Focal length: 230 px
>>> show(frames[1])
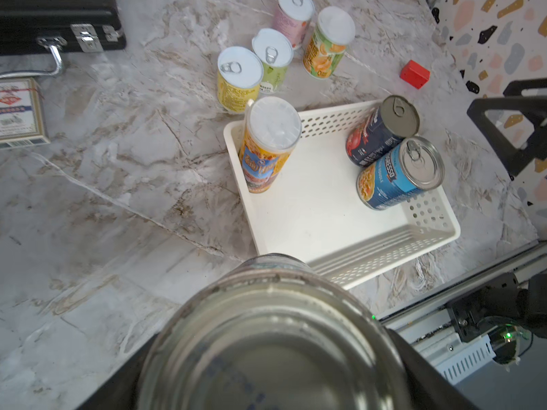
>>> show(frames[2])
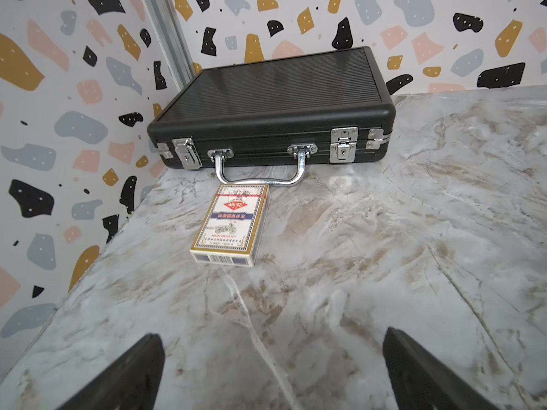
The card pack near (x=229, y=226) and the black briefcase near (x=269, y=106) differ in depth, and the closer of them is the card pack.
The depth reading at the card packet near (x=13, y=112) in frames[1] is 31.3 cm.
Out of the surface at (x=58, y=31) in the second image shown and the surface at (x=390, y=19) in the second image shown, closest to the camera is the surface at (x=58, y=31) in the second image shown.
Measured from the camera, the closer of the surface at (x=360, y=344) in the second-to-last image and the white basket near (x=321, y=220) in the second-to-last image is the surface at (x=360, y=344) in the second-to-last image.
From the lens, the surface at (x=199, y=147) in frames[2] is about 29.5 cm away.
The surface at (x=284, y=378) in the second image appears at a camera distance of 15.0 cm.
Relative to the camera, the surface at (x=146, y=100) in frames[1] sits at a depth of 38.7 cm.
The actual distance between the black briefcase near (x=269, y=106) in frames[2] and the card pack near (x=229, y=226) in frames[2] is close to 15.0 cm.
